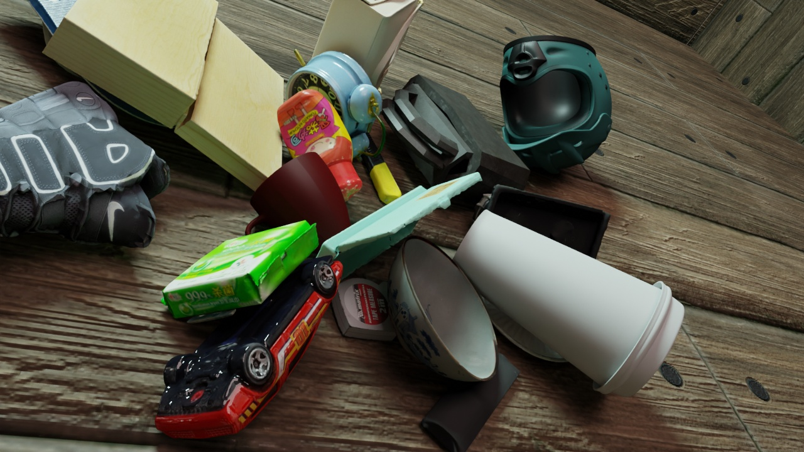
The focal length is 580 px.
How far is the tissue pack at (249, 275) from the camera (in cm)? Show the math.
Opposite edges: (163, 288), (315, 249)
Actual size ≈ 13.1 cm
Apparent size = √((315 - 163)² + (288 - 249)²) = 157 px
Distance = focal length · actual size / apparent size = 580 · 13.1 / 157 = 48.4 cm
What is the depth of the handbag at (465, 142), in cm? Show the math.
Opposite edges: (418, 74), (517, 188)
Actual size ≈ 21.0 cm
Apparent size = √((517 - 418)² + (188 - 74)²) = 151 px
Distance = focal length · actual size / apparent size = 580 · 21.0 / 151 = 80.7 cm
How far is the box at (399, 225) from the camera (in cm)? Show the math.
Opposite edges: (343, 264), (479, 173)
Actual size ≈ 16.8 cm
Apparent size = √((479 - 343)² + (264 - 173)²) = 164 px
Distance = focal length · actual size / apparent size = 580 · 16.8 / 164 = 59.4 cm
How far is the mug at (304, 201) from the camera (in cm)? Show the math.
Opposite edges: (248, 223), (350, 223)
Actual size ≈ 10.4 cm
Apparent size = 350 - 248 = 102 px
Distance = focal length · actual size / apparent size = 580 · 10.4 / 102 = 59.1 cm
